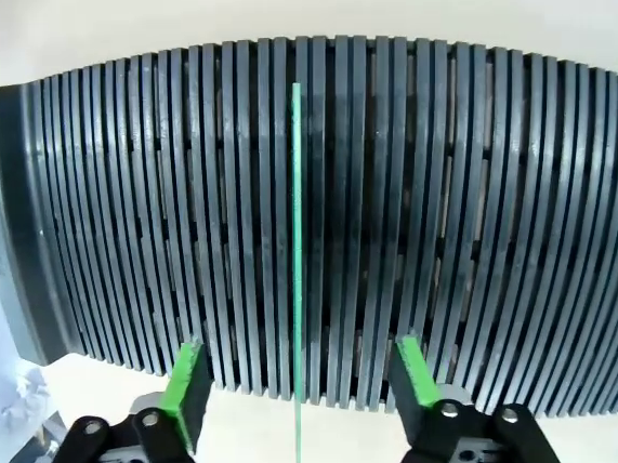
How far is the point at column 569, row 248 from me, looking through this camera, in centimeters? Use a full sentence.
From where the picture was taken, the point at column 569, row 248 is about 14.5 cm away.
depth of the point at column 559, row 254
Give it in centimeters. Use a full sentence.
The range from the camera to the point at column 559, row 254 is 15.0 cm.
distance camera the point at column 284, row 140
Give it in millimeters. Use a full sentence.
Looking through the camera, the point at column 284, row 140 is about 157 mm away.
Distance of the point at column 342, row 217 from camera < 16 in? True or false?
True.
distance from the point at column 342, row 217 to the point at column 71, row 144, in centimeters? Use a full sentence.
From the point at column 342, row 217 to the point at column 71, row 144 it is 14.5 cm.
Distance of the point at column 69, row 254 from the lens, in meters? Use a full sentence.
The estimated depth of the point at column 69, row 254 from the camera is 0.199 m.
